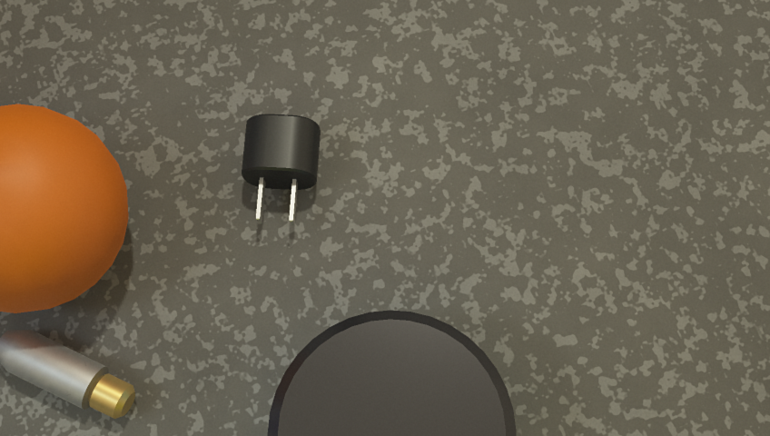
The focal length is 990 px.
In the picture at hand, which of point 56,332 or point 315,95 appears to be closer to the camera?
point 56,332

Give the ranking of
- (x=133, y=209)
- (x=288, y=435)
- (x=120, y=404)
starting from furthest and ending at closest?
(x=133, y=209) > (x=120, y=404) > (x=288, y=435)

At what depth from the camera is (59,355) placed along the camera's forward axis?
0.361 metres

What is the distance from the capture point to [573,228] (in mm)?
389

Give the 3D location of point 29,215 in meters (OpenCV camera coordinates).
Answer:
(-0.117, -0.001, 0.324)

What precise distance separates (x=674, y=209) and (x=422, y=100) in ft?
0.360

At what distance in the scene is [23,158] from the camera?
328 mm

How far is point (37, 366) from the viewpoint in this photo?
35.8cm

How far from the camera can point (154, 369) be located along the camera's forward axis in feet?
1.229

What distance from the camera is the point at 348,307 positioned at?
0.381m

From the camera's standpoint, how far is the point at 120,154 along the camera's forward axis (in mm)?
400

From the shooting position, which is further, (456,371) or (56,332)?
(56,332)

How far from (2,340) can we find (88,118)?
9.7 cm

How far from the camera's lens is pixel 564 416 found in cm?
36.8

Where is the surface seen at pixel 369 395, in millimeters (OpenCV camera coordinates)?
(-5, 61, 336)

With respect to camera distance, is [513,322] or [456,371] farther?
[513,322]

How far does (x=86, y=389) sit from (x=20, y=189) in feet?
0.259

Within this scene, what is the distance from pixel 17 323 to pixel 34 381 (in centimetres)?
3.1

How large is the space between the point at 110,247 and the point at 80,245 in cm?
1.6

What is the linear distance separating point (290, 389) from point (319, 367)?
0.040 feet

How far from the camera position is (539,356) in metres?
0.374

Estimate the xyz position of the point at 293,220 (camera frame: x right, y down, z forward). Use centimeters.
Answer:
(-3.5, 0.1, 37.7)

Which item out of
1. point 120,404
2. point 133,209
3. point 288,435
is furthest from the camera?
point 133,209
